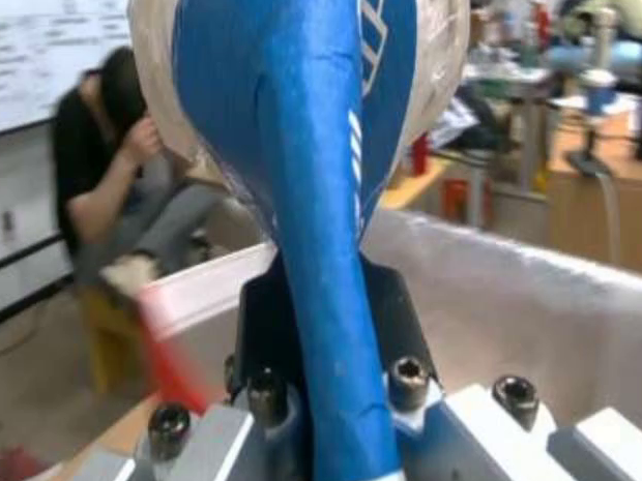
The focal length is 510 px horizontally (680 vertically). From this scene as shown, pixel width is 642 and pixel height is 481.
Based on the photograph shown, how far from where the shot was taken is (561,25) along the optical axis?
2573 mm

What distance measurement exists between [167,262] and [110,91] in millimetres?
466

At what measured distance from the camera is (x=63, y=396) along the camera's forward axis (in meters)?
2.007

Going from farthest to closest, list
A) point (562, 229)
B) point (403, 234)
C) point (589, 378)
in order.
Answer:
point (562, 229), point (403, 234), point (589, 378)

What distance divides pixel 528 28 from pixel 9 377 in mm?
3003

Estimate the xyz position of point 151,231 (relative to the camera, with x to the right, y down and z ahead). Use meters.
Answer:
(-0.581, -0.023, 1.682)

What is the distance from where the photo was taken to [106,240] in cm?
165.2

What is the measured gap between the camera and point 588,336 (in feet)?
1.108

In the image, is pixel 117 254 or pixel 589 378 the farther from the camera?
pixel 117 254

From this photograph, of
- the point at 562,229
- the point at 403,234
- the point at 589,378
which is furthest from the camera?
the point at 562,229

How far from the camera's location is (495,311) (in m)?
0.377

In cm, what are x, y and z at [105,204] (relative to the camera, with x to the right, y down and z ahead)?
(-70.9, -8.8, 159.2)

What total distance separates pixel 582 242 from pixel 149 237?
4.322ft

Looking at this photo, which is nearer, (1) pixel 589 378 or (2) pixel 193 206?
(1) pixel 589 378

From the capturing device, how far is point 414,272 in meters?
0.415

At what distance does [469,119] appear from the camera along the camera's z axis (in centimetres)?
179.2

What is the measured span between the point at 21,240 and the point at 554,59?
9.149 feet

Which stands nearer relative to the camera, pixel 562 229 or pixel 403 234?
pixel 403 234

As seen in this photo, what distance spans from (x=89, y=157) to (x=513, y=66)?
75.71 inches

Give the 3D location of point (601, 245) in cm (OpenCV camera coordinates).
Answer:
(75.4, 1.0, 144.5)

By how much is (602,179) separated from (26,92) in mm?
2338

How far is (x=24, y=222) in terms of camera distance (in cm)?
254.9

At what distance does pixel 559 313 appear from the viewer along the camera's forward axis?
351mm
